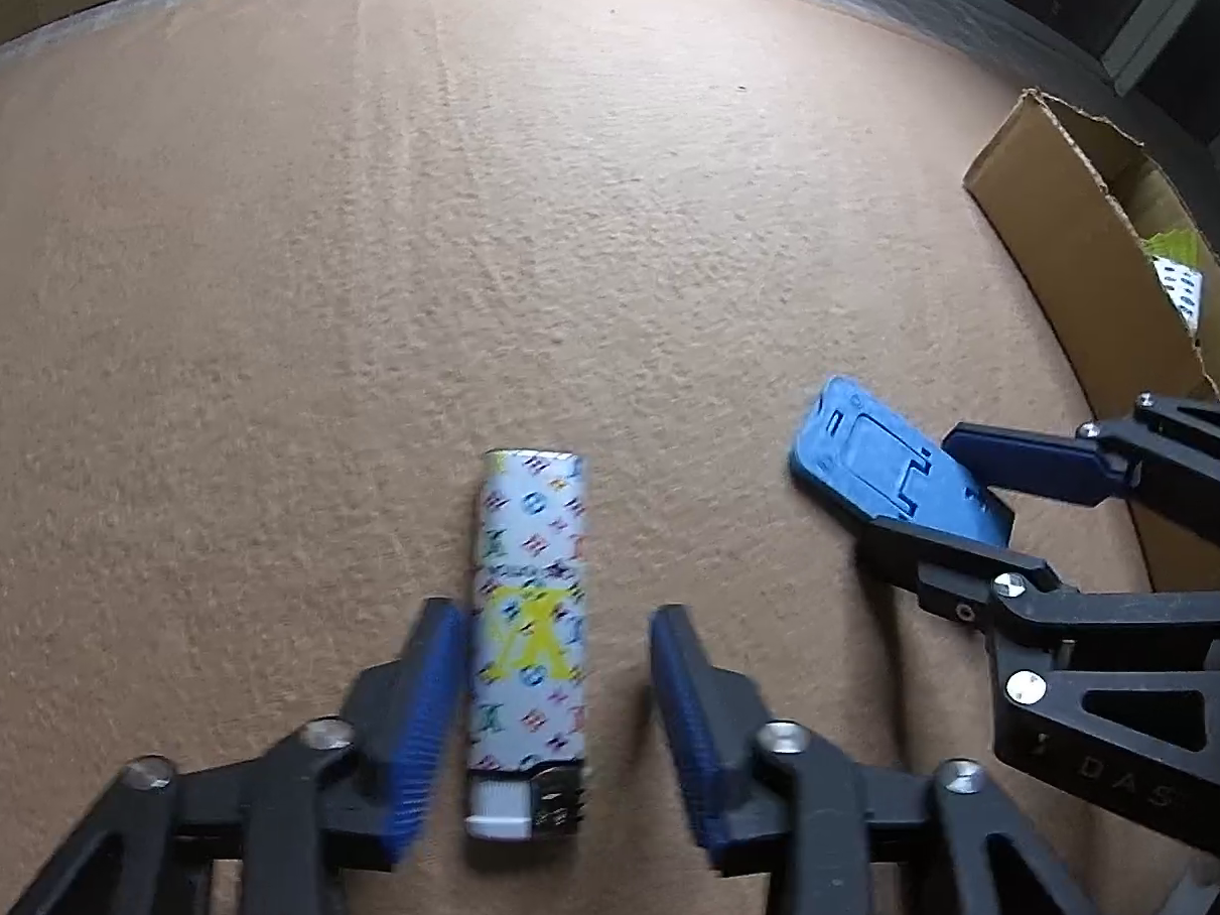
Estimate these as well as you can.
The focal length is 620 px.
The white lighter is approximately 2 cm in width.
